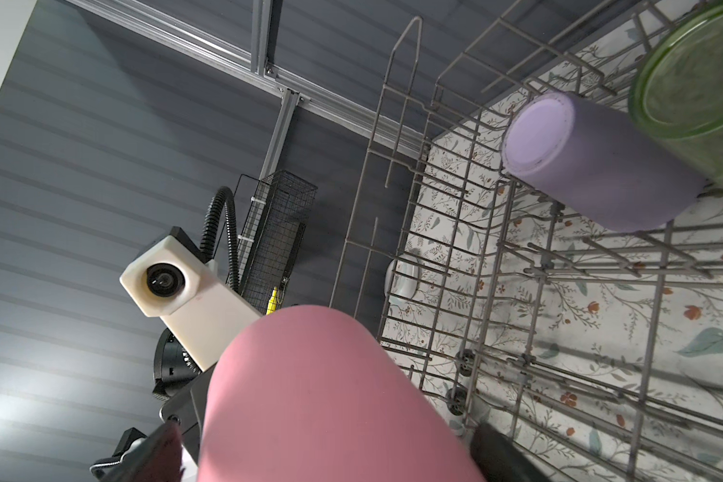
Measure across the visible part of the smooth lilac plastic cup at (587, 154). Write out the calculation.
Actual size ≈ 14.6 cm
Edge pixels: (518, 115), (684, 209)
Size in pixels = sqrt((684 - 518)^2 + (209 - 115)^2) = 191 px
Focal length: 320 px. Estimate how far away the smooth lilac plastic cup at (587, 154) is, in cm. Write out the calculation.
Distance from the camera = focal length * actual size / size in pixels = 320 * 14.6 / 191 = 24.5 cm
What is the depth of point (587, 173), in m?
0.233
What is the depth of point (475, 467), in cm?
7.8
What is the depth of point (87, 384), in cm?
69.3
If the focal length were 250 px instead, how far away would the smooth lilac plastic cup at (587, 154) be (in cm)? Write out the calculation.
Distance from the camera = focal length * actual size / size in pixels = 250 * 14.6 / 191 = 19.1 cm
